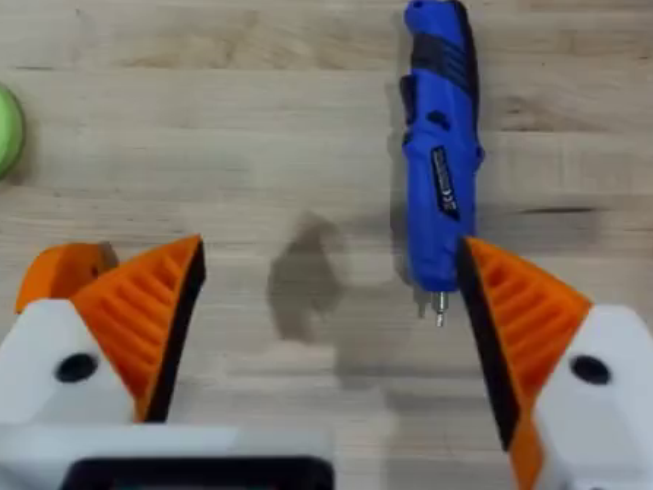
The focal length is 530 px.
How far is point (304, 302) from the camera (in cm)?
39.5
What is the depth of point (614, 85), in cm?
39.7
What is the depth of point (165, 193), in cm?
40.2
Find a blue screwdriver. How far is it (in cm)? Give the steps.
Location: (441, 147)
Opposite edges: (407, 163), (480, 159)
Size in pixels = √((480 - 407)² + (163 - 159)²) = 73 px
Actual size ≈ 4.9 cm
Distance from the camera = focal length · actual size / size in pixels = 530 · 4.9 / 73 = 35.6 cm
